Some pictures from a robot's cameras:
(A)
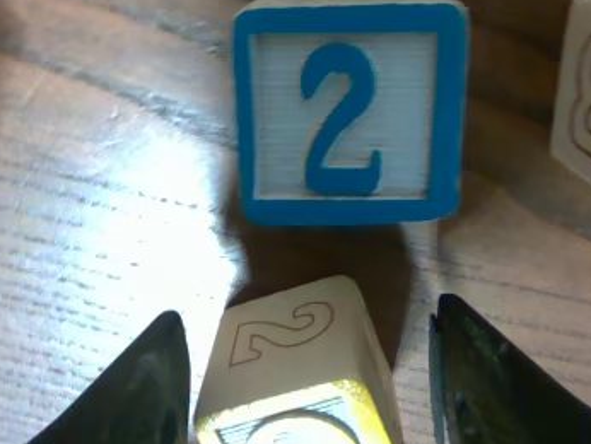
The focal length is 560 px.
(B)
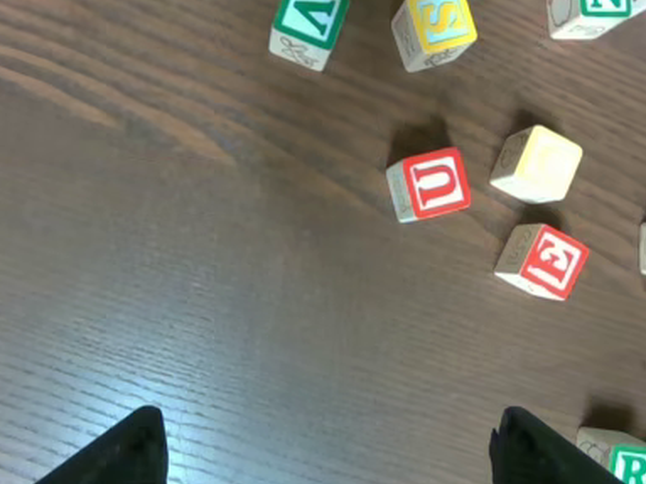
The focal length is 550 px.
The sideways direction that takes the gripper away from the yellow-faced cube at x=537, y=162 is left.
